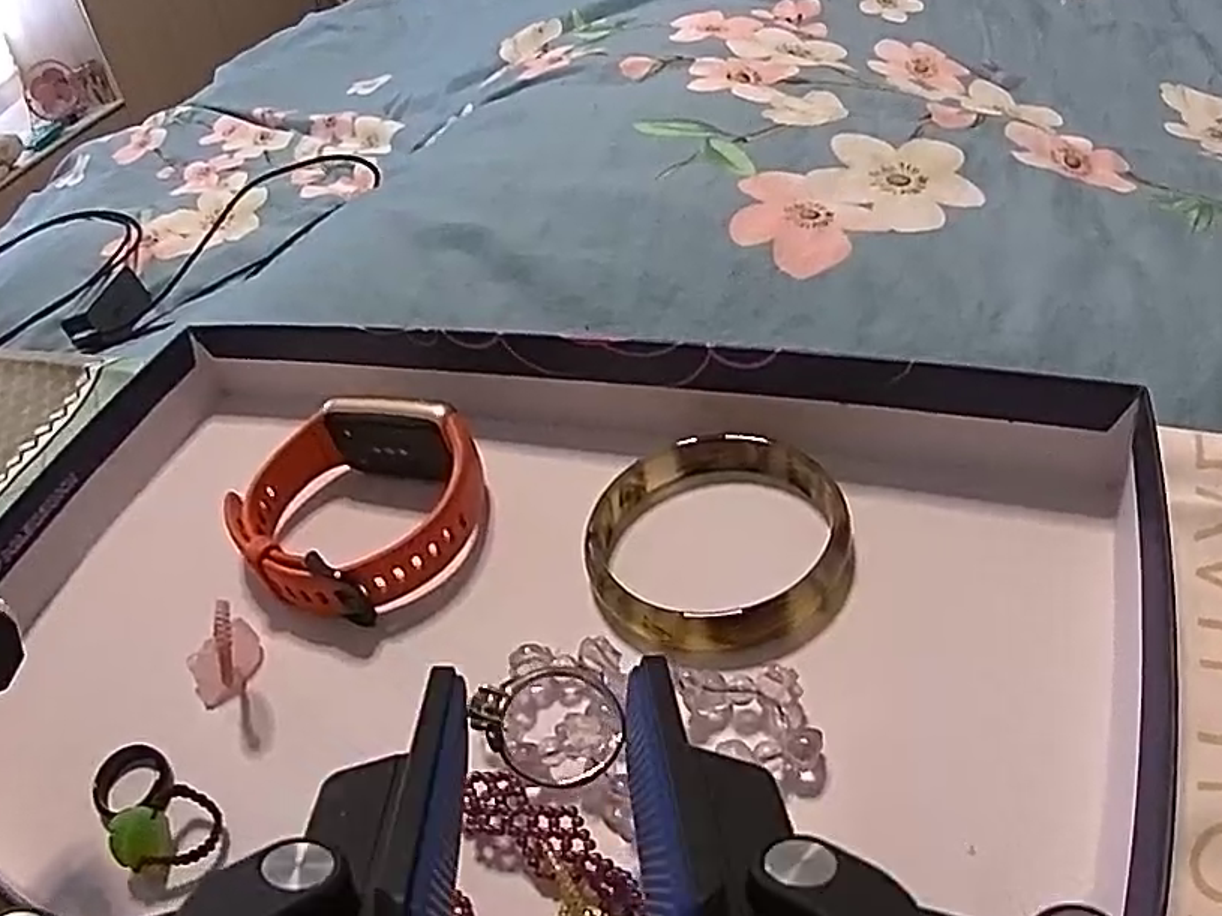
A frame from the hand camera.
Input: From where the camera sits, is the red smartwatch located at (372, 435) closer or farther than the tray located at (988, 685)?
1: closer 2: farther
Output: 2: farther
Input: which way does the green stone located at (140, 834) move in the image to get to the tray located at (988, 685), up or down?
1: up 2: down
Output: 1: up
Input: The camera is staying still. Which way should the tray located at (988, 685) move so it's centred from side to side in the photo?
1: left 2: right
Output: 1: left
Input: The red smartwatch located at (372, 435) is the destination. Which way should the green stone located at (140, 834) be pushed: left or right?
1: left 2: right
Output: 2: right
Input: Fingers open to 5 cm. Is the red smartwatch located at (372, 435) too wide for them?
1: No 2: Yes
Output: 2: Yes
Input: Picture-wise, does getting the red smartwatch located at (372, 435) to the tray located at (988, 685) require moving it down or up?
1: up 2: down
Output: 2: down
